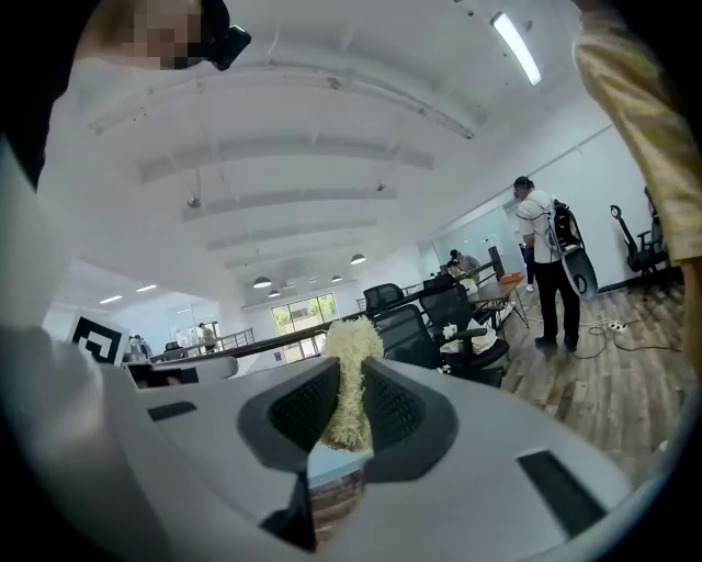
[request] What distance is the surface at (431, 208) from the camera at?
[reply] 3.657 m.
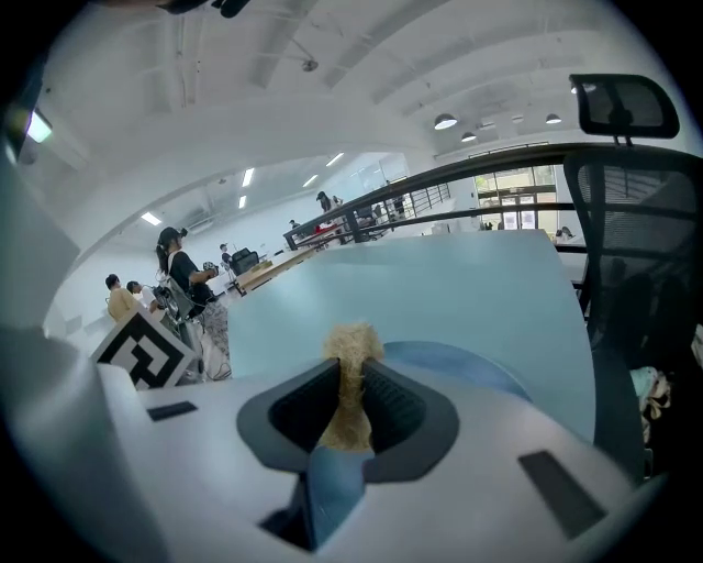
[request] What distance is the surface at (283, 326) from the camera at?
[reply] 0.412 m.
